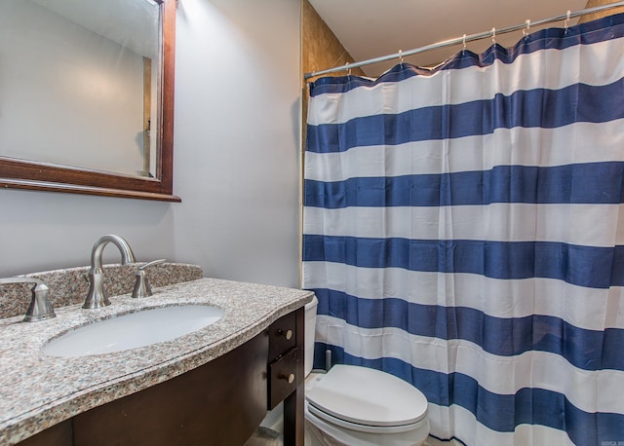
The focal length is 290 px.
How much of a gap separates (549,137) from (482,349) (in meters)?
0.90

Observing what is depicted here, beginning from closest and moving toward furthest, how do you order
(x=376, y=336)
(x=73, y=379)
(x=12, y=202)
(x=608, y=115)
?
(x=73, y=379) < (x=12, y=202) < (x=608, y=115) < (x=376, y=336)

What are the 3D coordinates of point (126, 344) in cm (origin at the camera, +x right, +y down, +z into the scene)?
(-43, 28, 67)

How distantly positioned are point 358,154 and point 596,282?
1.05 m

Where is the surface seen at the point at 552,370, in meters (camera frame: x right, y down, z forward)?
(0.96, 0.59, 1.15)

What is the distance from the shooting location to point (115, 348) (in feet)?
2.12

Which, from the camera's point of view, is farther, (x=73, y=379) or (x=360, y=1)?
(x=360, y=1)

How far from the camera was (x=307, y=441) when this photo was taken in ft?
4.18

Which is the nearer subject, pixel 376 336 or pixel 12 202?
pixel 12 202

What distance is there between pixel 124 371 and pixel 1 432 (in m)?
0.12

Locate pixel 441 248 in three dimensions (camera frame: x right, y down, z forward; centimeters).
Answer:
(58, 12, 129)

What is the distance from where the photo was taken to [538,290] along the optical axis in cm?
116

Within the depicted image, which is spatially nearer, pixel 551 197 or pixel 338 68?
pixel 551 197

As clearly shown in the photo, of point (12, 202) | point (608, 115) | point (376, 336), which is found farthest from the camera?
point (376, 336)

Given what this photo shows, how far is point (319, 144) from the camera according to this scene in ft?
5.12

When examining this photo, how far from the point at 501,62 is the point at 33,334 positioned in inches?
66.9

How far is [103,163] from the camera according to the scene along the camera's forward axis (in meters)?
0.79

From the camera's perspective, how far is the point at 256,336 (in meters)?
0.63

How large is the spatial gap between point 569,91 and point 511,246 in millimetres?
633

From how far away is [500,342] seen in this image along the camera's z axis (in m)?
1.14

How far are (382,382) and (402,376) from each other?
0.23 meters

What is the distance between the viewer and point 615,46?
3.42ft

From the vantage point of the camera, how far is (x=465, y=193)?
4.10ft
